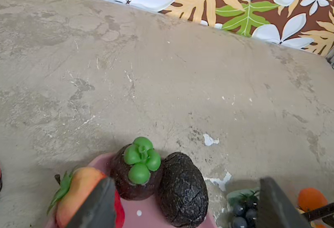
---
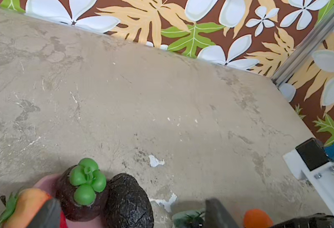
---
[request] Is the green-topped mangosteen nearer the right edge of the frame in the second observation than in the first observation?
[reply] no
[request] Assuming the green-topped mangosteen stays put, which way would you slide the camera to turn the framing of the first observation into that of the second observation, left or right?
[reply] right
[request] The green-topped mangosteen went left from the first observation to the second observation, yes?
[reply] yes
